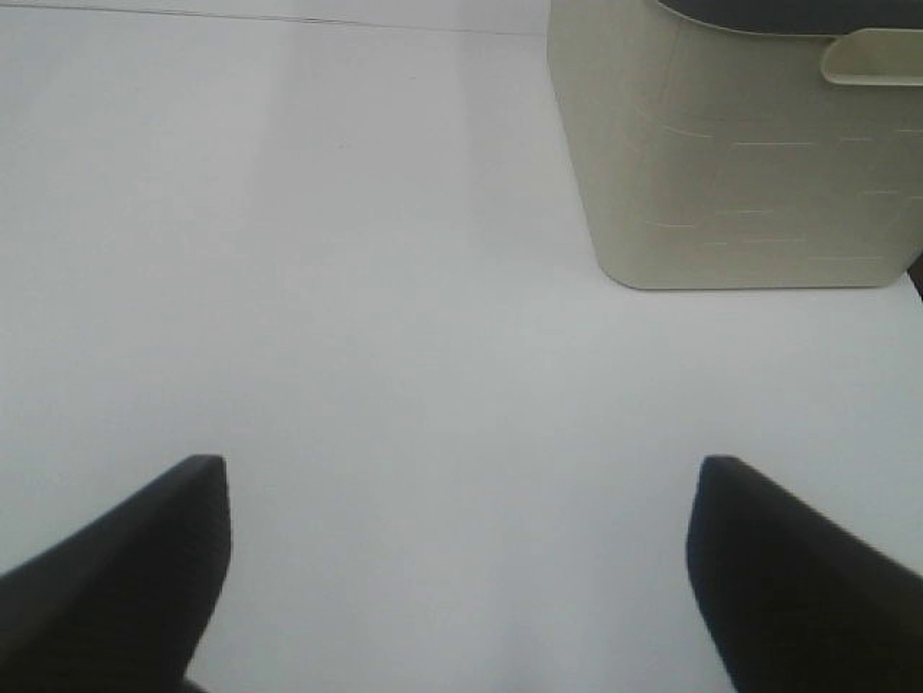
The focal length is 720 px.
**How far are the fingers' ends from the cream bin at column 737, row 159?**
about 337 millimetres

